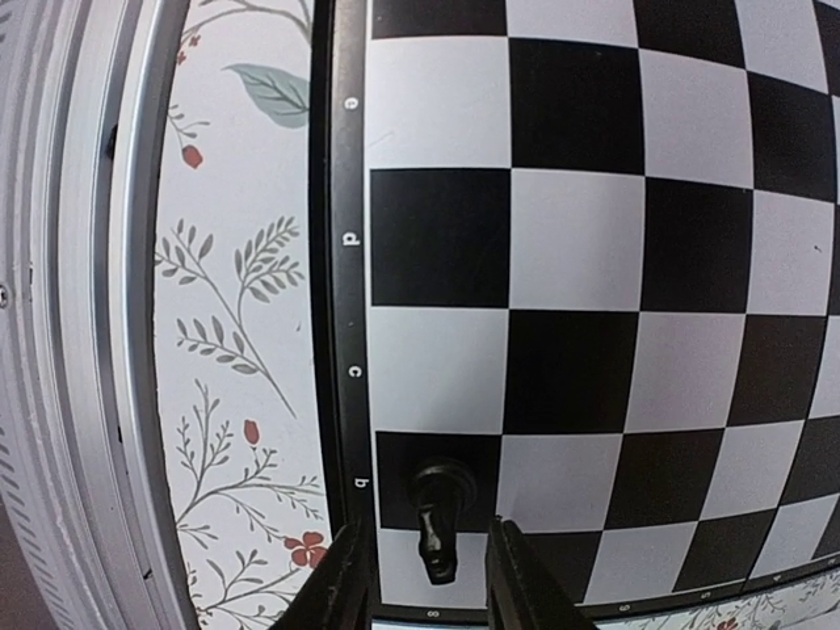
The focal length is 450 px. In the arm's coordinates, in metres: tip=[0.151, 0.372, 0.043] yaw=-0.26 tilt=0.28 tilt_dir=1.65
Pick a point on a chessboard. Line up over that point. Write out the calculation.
Chessboard: at (601, 230)
Going straight down, the gripper lands at: (428, 541)
Gap right in the picture ~ 0.039 m
Gap up in the picture ~ 0.068 m
Picture right, in the arm's axes = (cos(yaw), sin(yaw)) = (cos(-0.26), sin(-0.26)) = (0.966, -0.257)
Picture up, in the arm's axes = (-sin(yaw), cos(yaw)) = (0.257, 0.966)
Move = gap right * picture right + gap up * picture up = 0.039 * (0.966, -0.257) + 0.068 * (0.257, 0.966) = (0.055, 0.056) m
New position = tip + move = (0.151, 0.372) + (0.055, 0.056) = (0.206, 0.428) m
Distance to move = sqrt(0.055**2 + 0.056**2) = 0.078 m
Already lined up (within 0.02 m)? 0.078 >= 0.02, so no
